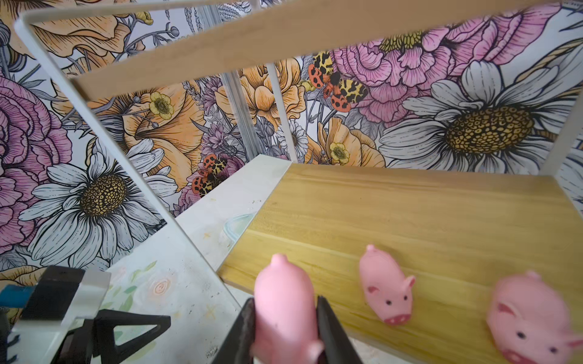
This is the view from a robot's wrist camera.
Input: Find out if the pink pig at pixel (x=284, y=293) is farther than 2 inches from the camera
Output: yes
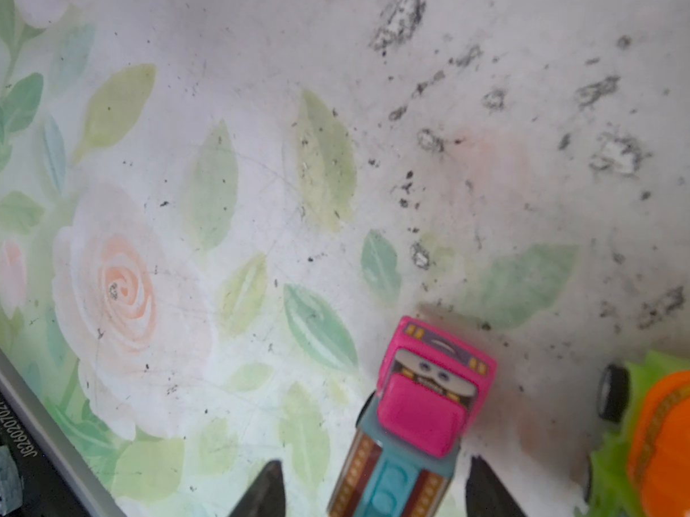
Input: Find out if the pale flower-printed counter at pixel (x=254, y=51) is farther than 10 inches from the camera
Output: no
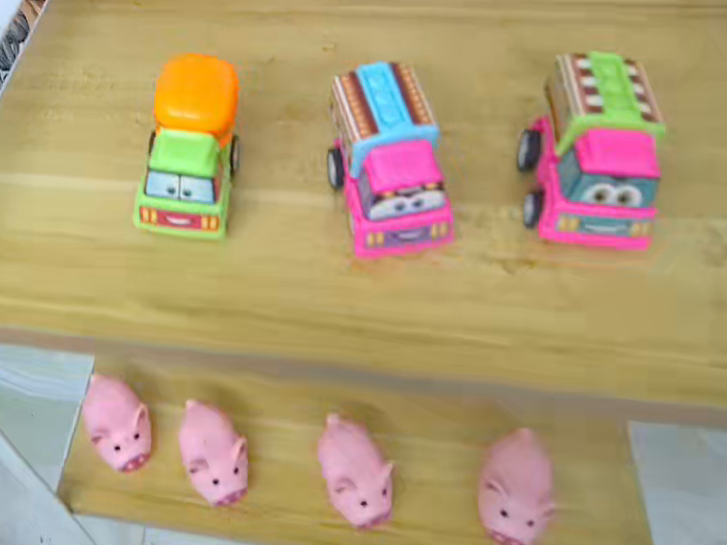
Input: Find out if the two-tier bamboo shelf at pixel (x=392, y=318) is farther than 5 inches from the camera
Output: yes
